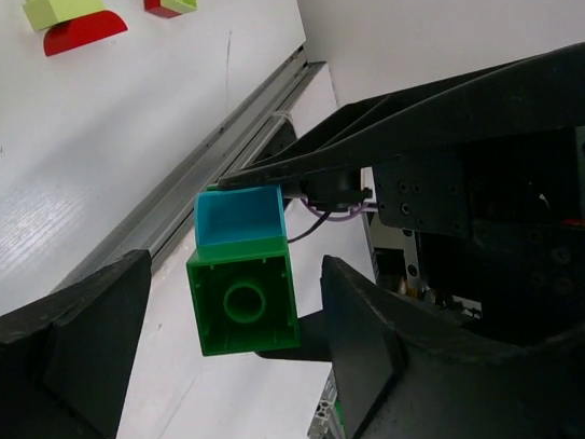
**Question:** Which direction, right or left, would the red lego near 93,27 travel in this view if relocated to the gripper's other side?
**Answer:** right

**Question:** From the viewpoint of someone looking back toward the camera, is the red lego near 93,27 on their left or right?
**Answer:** right

